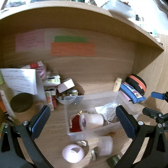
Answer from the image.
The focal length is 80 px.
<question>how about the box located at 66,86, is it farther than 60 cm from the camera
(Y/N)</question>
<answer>N</answer>
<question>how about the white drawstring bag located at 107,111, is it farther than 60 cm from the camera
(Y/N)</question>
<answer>N</answer>
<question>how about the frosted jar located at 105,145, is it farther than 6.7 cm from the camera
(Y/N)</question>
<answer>Y</answer>
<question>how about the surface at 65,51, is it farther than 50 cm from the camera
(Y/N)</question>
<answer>N</answer>
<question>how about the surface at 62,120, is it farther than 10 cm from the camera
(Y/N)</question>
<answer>Y</answer>
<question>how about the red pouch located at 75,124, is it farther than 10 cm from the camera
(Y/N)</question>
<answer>Y</answer>
